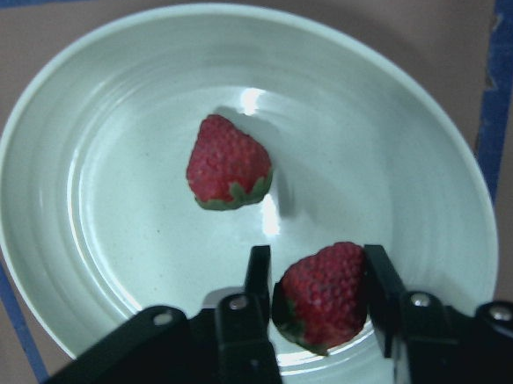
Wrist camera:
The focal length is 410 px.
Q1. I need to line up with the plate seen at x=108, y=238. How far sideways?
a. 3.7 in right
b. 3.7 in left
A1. b

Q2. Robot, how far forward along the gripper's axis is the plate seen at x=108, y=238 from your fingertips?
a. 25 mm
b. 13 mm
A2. a

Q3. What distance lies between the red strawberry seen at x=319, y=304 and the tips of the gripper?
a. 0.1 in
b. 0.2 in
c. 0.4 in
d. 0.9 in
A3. d

